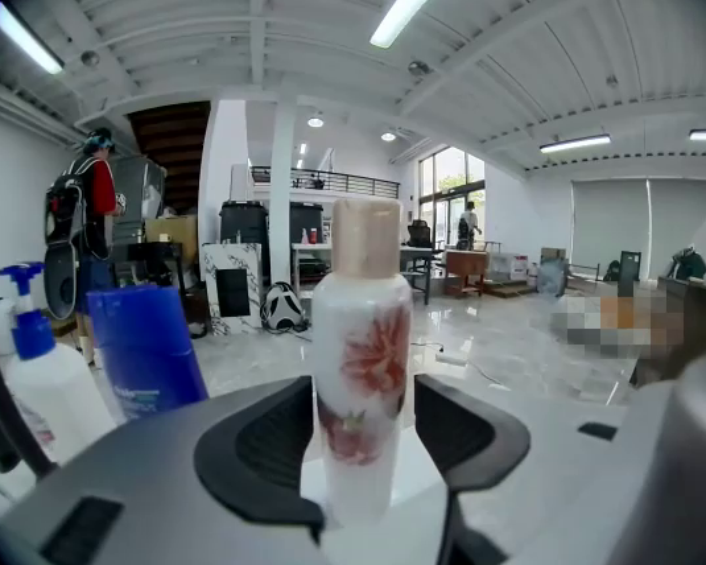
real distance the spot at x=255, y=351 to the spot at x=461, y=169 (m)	7.211
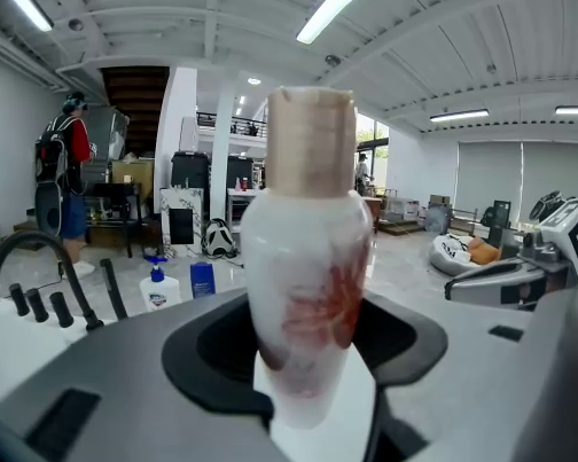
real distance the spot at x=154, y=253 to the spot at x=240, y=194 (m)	1.342
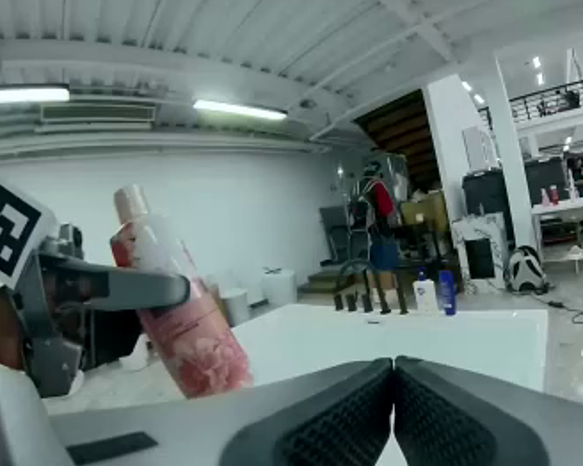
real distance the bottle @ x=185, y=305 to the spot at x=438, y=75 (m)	3.604
